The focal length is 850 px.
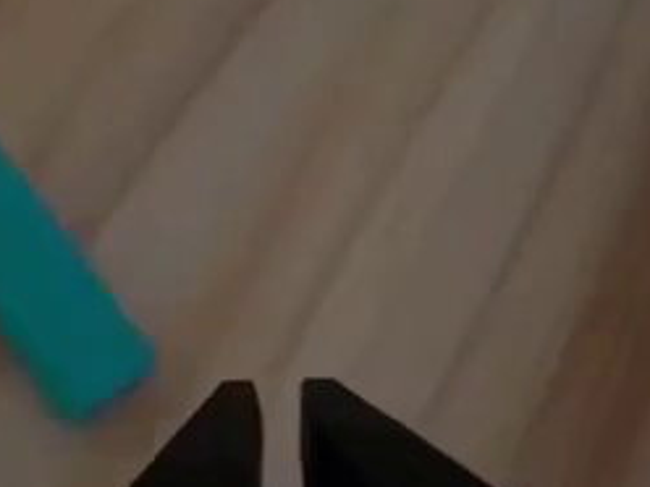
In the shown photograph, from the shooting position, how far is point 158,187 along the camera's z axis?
215 millimetres

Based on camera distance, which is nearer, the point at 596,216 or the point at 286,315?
the point at 286,315

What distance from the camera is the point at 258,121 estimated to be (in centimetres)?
23.0

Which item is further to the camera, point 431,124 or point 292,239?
point 431,124

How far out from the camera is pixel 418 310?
8.74 inches

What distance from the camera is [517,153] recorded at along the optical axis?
24.9cm

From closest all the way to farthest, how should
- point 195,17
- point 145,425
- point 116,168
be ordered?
point 145,425 → point 116,168 → point 195,17

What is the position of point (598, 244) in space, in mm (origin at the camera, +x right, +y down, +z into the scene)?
(74, 1, 245)

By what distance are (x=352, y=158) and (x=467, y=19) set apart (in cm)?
6.3

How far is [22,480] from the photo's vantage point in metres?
0.18

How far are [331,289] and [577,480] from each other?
0.08 metres

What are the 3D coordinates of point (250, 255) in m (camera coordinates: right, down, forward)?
(-0.019, 0.003, 0.215)

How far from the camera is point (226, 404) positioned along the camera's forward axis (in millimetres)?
95

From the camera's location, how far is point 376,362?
0.700ft

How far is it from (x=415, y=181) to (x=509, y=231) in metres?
0.03

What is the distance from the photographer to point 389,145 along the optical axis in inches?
9.39

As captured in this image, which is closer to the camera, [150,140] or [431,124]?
[150,140]

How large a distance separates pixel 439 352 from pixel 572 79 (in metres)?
0.10

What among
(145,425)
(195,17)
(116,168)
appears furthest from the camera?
(195,17)

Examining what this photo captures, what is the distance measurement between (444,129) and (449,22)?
0.04 metres

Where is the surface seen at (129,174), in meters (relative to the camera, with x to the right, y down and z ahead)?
(-0.050, -0.018, 0.214)

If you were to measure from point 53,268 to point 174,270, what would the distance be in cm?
3.3

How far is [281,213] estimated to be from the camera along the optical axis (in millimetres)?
222
